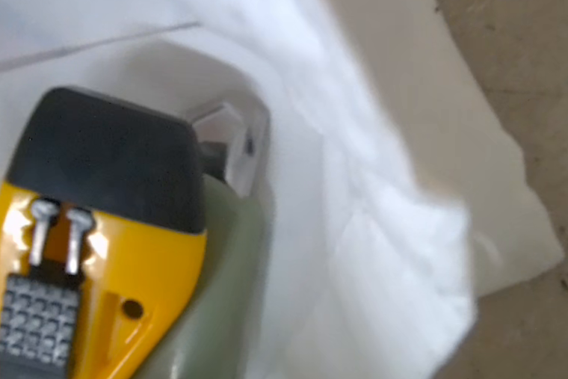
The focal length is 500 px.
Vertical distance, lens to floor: 5in
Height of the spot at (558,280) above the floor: 0in
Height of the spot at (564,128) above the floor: 0in
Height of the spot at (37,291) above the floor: 2in
